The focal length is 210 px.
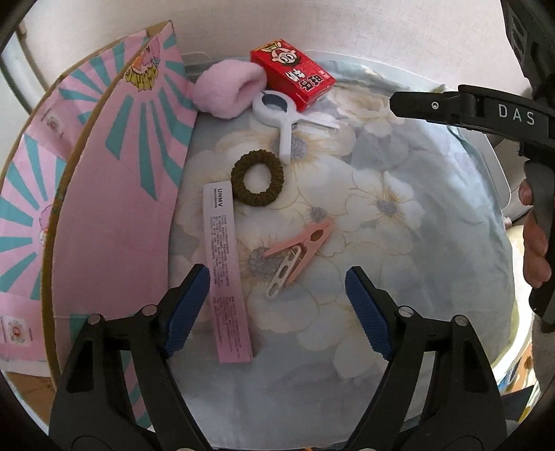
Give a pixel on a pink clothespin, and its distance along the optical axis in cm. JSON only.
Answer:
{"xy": [302, 248], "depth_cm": 14.5}

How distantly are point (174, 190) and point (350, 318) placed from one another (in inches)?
6.31

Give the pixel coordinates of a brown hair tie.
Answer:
(257, 179)

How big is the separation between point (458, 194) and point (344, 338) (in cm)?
18.9

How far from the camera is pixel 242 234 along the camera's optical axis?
0.484 feet

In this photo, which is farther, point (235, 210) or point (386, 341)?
point (235, 210)

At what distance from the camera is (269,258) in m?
0.142

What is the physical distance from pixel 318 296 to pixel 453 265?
0.129m

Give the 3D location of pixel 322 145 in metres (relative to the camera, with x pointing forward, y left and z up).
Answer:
(0.177, -0.039, 0.069)

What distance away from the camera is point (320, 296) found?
132 mm

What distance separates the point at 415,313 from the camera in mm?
73

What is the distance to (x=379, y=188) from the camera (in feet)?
0.534

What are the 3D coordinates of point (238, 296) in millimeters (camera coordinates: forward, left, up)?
(129, 25, -46)

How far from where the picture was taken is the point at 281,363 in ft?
0.379

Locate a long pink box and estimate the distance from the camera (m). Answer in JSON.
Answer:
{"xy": [225, 264], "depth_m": 0.135}

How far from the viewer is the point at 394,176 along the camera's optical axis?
167 millimetres

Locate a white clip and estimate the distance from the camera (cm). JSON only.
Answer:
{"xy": [281, 118], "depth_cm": 17.8}

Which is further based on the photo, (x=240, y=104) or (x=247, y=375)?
(x=240, y=104)

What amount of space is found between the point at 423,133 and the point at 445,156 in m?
0.038

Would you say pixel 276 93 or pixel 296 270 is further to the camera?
pixel 276 93

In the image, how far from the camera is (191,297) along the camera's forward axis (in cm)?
9.0

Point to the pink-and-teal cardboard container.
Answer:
(114, 208)

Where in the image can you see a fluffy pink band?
(225, 90)
